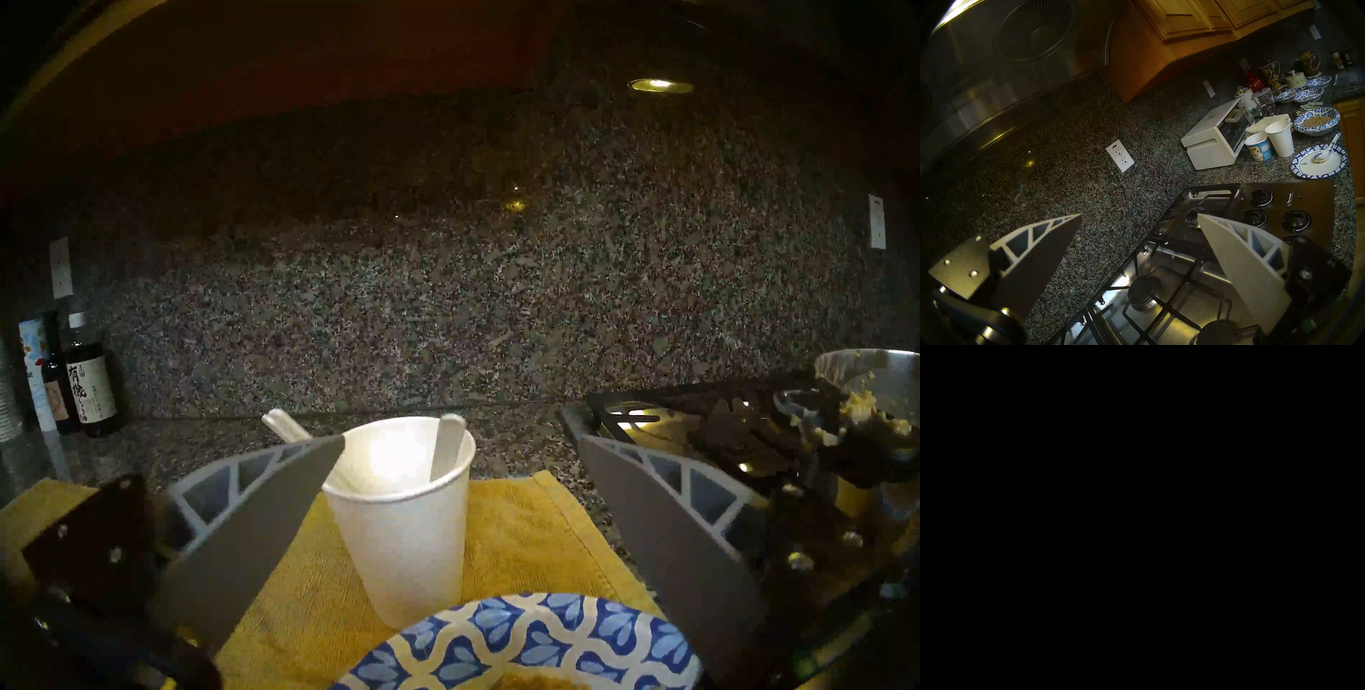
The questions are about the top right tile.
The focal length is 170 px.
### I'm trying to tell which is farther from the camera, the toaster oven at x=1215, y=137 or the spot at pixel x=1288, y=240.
toaster oven at x=1215, y=137

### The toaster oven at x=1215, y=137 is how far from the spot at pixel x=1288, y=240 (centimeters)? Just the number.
48.1

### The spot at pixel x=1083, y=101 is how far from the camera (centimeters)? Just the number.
59.2

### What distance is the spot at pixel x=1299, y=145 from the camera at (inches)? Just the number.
20.2

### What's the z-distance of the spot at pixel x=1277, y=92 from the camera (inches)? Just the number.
39.1

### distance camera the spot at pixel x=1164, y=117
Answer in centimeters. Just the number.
79.0

